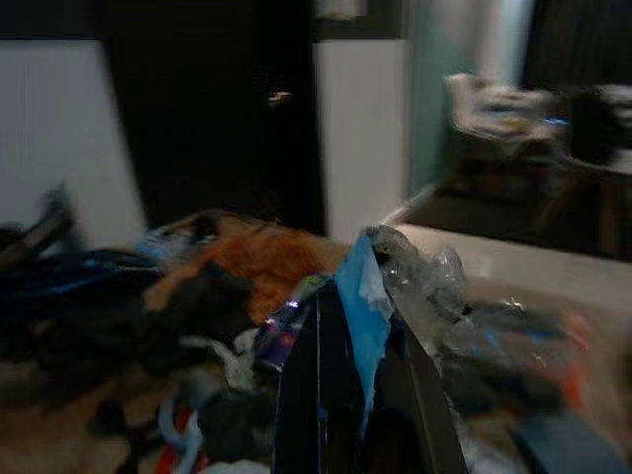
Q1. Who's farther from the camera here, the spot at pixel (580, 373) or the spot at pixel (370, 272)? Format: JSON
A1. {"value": "spot at pixel (580, 373)"}

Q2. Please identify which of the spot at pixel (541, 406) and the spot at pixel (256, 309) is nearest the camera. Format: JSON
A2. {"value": "spot at pixel (541, 406)"}

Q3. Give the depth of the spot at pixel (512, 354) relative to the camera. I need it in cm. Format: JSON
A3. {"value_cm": 30.9}

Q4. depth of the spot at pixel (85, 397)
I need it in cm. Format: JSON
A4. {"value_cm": 32.7}

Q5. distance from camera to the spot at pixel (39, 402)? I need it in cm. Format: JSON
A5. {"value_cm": 32.9}

